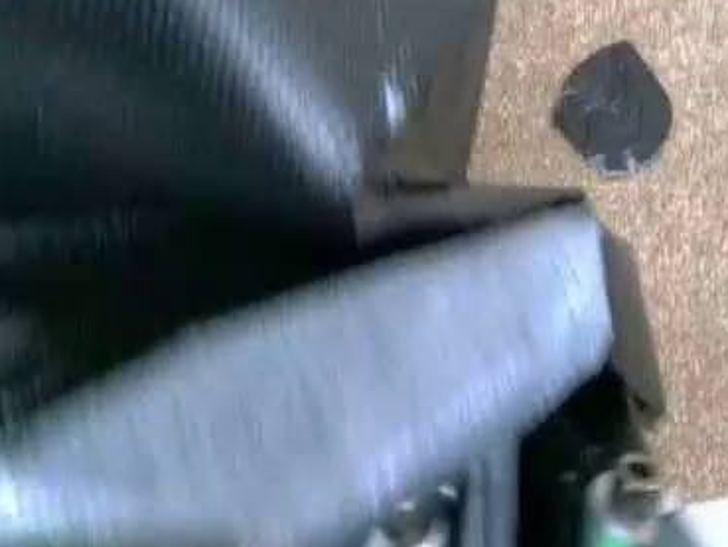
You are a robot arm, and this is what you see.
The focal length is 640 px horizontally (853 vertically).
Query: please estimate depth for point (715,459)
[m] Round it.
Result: Point (715,459) sits about 0.30 m away.
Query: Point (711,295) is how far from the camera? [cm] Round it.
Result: Maybe 32 cm.
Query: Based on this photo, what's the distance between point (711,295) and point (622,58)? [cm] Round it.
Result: Roughly 12 cm.
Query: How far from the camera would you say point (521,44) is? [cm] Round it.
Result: Somewhere near 40 cm.
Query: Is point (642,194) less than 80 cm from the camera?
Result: Yes.
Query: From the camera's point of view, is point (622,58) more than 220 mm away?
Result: Yes.
